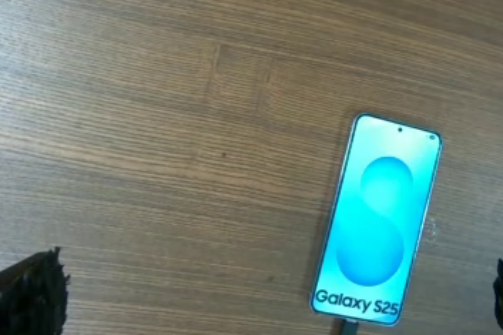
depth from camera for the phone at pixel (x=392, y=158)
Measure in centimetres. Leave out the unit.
33.5
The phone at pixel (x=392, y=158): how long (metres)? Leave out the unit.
0.143
